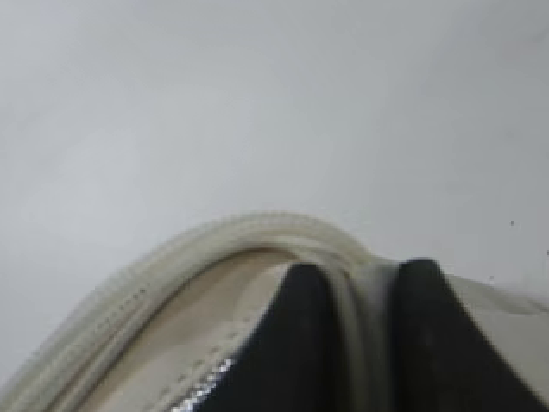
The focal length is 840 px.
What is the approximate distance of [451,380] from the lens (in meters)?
0.084

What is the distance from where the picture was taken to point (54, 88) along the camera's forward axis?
1.253ft

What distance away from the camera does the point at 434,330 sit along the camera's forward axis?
3.70 inches

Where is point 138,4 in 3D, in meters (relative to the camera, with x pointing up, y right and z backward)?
(0.085, -0.056, -0.359)

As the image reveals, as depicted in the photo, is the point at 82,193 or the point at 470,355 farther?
the point at 82,193

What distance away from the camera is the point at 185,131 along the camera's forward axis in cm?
32.7

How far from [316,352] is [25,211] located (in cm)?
30.4

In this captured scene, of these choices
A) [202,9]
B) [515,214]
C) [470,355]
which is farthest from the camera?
[202,9]

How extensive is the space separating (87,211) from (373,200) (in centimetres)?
13.3

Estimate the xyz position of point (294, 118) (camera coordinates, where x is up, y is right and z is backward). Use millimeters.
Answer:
(31, 7, -296)

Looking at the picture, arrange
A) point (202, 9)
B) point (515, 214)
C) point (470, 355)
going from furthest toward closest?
point (202, 9) > point (515, 214) > point (470, 355)

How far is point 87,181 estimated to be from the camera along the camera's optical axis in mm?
355

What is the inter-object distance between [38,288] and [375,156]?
0.160 m

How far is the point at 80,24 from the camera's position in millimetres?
381

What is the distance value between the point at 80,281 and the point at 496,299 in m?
0.175

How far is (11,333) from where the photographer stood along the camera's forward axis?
0.362 meters

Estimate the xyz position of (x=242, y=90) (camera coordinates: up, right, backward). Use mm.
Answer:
(43, -12, -314)

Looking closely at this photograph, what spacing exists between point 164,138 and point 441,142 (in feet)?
0.393

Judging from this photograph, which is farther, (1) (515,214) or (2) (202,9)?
(2) (202,9)

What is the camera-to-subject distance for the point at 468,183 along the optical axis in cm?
24.9

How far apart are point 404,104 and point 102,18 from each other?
16.2cm

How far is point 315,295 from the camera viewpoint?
0.339 ft
